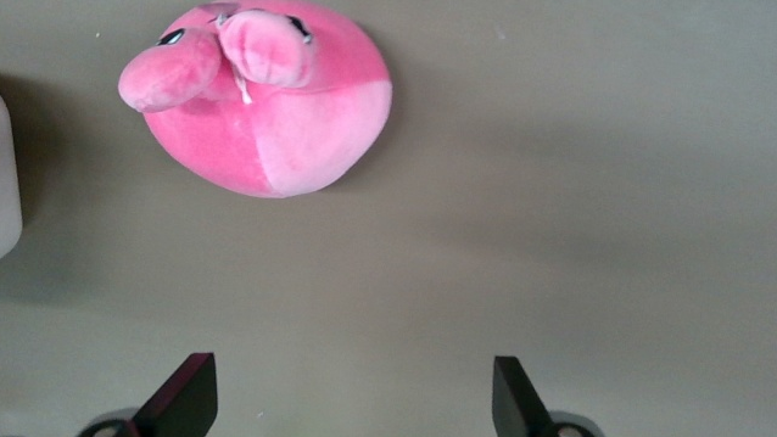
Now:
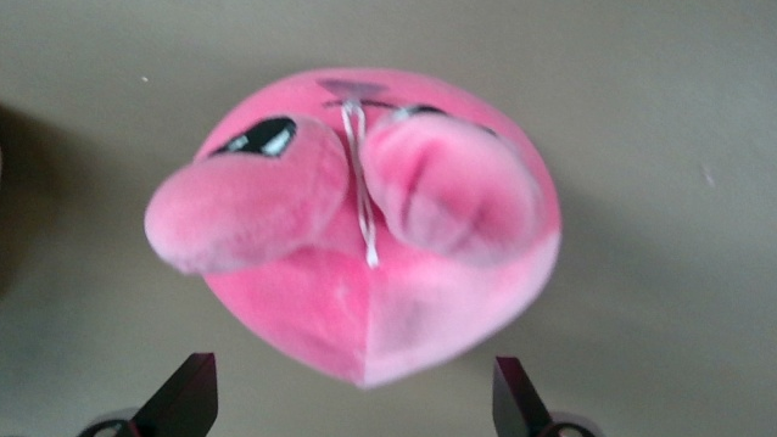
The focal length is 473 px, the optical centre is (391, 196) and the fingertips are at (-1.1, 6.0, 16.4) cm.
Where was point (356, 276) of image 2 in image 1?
[242, 112]
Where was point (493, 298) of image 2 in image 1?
[337, 122]
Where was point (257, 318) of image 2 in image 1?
[202, 162]
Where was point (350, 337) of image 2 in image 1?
[249, 150]
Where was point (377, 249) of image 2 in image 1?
[249, 94]
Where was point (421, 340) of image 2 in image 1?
[292, 147]
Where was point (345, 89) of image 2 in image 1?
[215, 8]
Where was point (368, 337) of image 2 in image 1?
[258, 146]
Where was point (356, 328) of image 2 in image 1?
[250, 142]
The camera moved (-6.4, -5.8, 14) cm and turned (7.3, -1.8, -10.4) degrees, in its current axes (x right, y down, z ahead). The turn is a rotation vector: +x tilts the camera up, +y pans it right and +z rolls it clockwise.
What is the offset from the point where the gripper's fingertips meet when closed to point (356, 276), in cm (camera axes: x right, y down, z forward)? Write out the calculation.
Match in image 1: (242, 112)
Lens distortion: small
Corrected for the turn = (242, 112) rotated by (-7.3, 1.8, 10.4) degrees = (272, 150)
Disparity in y = 150 - 276 = -126 px
Pixels from centre = 150 - 196 = -46 px
Depth = (focal length × move down - pixels from centre × move ahead) / disparity = (473 × (-5.8) - (-46) × 14) / (-126) = (-2743.4 - (-644)) / (-126) = -2099.4 / (-126) = 16.7 cm
Right of the camera = (x - centre x) × depth / focal length = (356 - 391) × 16.7 / 473 = -1.2 cm
Down from the camera = (y - centre y) × depth / focal length = (276 - 196) × 16.7 / 473 = 2.8 cm
From the fingertips = (right, down, depth) - fingertips = (-1.2, 2.8, 16.7) - (-1.1, 6.0, 16.4) = (-0.1, -3.2, 0.3) cm
Between the fingers? no
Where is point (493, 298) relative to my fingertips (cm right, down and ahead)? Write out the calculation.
Match in image 1: (337, 122)
Lens distortion: small
Corrected for the turn = (337, 122) rotated by (-7.3, 1.8, 10.4) degrees = (361, 176)
Disparity in x = 361 - 493 = -132 px
Pixels from centre = 361 - 391 = -30 px
Depth = (focal length × move right - pixels from centre × move ahead) / disparity = (473 × (-6.4) - (-30) × 14) / (-132) = (-3027.2 - (-420)) / (-132) = -2607.2 / (-132) = 19.8 cm
Right of the camera = (x - centre x) × depth / focal length = (493 - 391) × 19.8 / 473 = 4.3 cm
Down from the camera = (y - centre y) × depth / focal length = (298 - 196) × 19.8 / 473 = 4.3 cm
From the fingertips = (right, down, depth) - fingertips = (4.3, 4.3, 19.8) - (-1.1, 6.0, 16.4) = (5.4, -1.7, 3.4) cm
Between the fingers? no
